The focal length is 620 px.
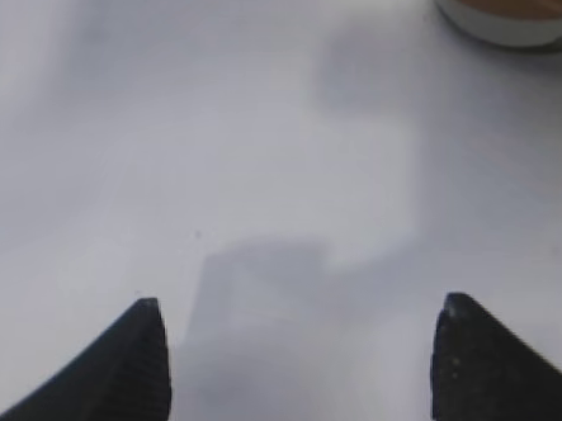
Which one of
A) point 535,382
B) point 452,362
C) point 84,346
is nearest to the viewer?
point 535,382

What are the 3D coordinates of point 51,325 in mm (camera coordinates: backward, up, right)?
(-147, -26, -53)

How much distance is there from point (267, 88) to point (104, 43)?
45 millimetres

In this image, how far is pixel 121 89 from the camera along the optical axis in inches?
6.33

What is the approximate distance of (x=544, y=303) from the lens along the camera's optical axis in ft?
0.46

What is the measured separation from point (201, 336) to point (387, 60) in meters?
0.08

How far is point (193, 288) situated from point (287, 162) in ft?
0.12

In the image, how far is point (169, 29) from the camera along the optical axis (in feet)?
0.54

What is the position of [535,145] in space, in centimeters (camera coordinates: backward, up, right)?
(-15.1, 1.6, 6.2)

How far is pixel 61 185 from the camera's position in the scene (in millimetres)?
155

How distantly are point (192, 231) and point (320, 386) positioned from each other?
4.6cm

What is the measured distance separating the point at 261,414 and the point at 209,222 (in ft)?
0.15

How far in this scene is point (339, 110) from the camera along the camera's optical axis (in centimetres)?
15.6

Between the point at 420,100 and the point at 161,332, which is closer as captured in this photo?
the point at 161,332

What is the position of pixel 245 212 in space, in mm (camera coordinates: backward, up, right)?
(-151, 0, -9)

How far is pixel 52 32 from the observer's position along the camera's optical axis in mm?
166

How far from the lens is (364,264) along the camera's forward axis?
146 millimetres

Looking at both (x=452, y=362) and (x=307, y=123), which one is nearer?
(x=452, y=362)

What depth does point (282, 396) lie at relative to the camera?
0.14 metres

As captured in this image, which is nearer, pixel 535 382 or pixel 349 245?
pixel 535 382

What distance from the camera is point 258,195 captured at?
15.2cm

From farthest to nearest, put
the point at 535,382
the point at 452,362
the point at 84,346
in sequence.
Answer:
the point at 84,346
the point at 452,362
the point at 535,382

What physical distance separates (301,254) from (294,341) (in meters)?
0.02
